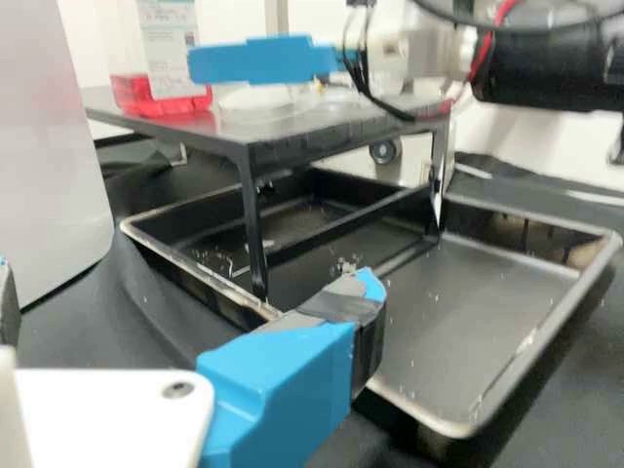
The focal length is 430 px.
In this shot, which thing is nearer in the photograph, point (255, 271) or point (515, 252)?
point (255, 271)

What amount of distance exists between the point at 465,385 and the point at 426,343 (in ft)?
0.147

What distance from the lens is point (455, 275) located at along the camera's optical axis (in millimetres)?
418

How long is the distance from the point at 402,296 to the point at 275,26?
482mm

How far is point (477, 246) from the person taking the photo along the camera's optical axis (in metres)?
0.468

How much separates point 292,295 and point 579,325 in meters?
0.231

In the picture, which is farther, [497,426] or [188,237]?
[188,237]

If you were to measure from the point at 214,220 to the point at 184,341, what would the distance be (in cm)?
22.6

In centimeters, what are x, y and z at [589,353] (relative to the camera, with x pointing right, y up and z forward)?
(19.8, -8.3, 31.3)

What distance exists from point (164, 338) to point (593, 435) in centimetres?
27.6

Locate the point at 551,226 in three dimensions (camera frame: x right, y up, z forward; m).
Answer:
(0.229, 0.009, 0.418)

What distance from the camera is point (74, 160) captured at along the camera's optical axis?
1.336 feet

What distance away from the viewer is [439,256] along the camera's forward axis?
0.451m

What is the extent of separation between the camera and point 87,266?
0.438m

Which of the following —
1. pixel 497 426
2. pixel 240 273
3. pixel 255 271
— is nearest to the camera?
pixel 497 426

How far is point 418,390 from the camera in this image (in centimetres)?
28.9

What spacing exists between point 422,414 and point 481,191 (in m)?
0.464

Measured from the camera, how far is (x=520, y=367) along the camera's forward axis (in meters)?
0.233

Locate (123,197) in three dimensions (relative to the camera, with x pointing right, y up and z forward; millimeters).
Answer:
(-249, 51, 587)

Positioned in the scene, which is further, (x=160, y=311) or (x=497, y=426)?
(x=160, y=311)

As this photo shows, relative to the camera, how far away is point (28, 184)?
1.209ft

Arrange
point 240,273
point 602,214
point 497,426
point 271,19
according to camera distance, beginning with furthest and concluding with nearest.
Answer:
point 271,19, point 602,214, point 240,273, point 497,426

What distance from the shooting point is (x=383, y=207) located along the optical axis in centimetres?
39.7
